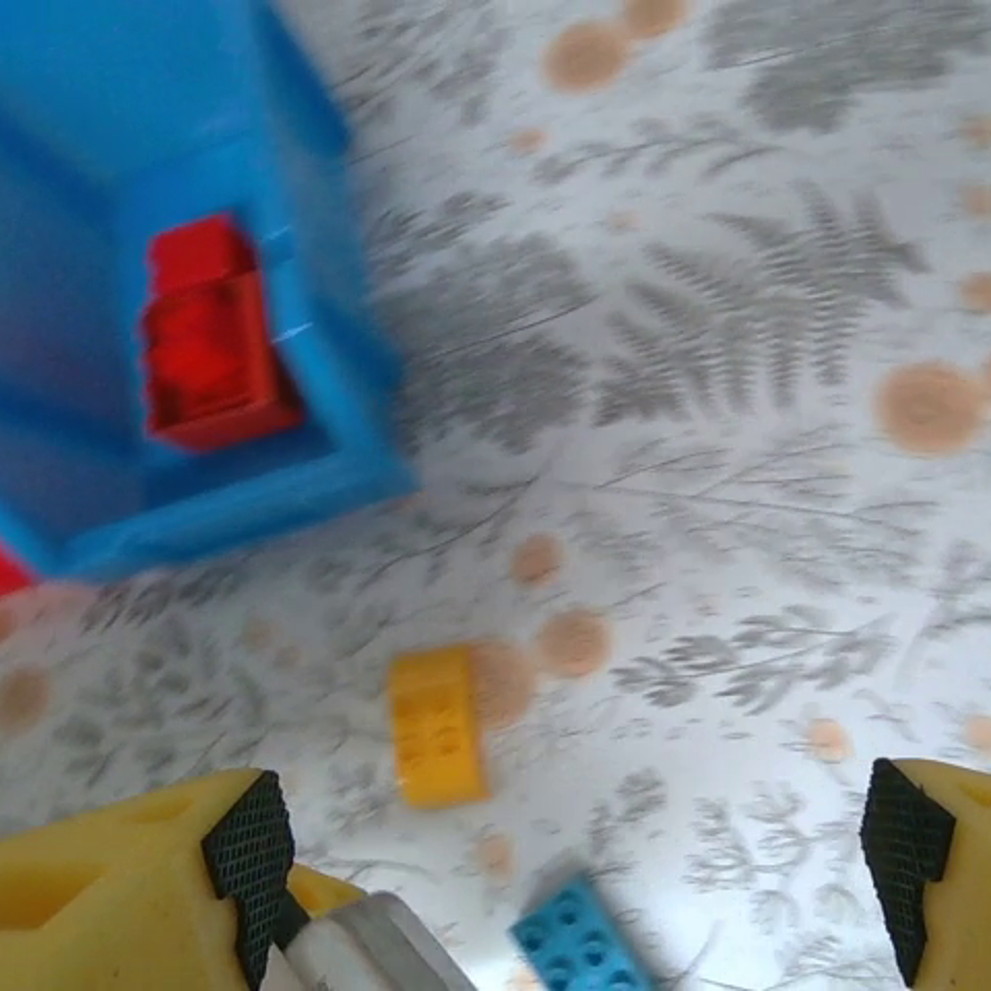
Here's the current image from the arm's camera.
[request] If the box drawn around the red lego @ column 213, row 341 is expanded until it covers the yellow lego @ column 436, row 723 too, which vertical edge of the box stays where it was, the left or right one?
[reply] left
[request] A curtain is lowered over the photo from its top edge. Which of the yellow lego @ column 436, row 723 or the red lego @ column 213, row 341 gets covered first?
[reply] the red lego
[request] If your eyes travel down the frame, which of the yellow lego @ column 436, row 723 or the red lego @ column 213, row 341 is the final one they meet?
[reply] the yellow lego
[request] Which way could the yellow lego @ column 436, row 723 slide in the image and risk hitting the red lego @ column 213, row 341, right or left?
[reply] left
